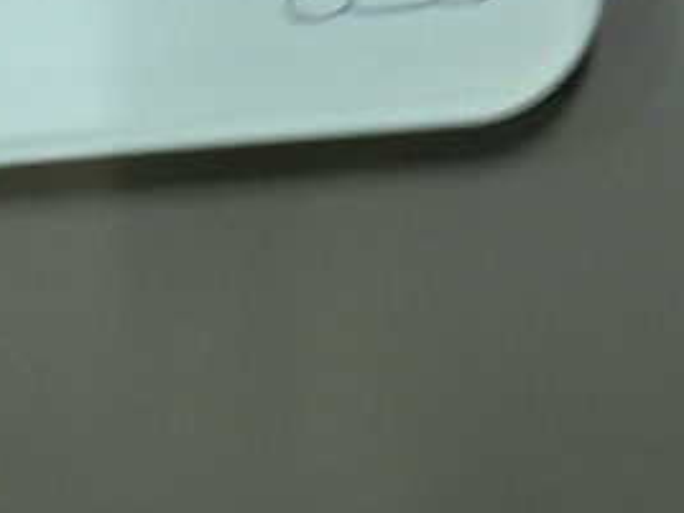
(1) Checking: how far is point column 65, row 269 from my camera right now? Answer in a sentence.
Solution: The scene depth at point column 65, row 269 is 34.8 cm.
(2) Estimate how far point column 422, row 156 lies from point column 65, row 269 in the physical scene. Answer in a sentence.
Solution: From point column 65, row 269 to point column 422, row 156 it is 10.8 cm.
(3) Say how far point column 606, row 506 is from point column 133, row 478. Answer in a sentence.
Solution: Point column 133, row 478 lies at a distance from point column 606, row 506 of about 12.9 cm.
